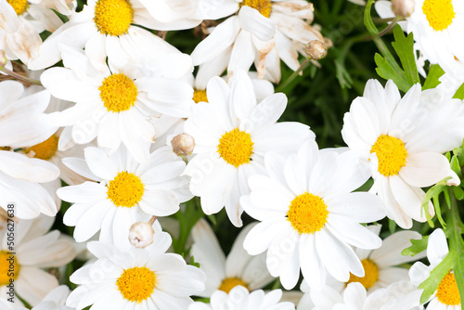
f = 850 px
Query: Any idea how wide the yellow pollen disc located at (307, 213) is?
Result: 1.4cm
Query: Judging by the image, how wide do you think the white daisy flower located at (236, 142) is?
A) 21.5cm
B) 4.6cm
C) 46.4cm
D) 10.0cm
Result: B
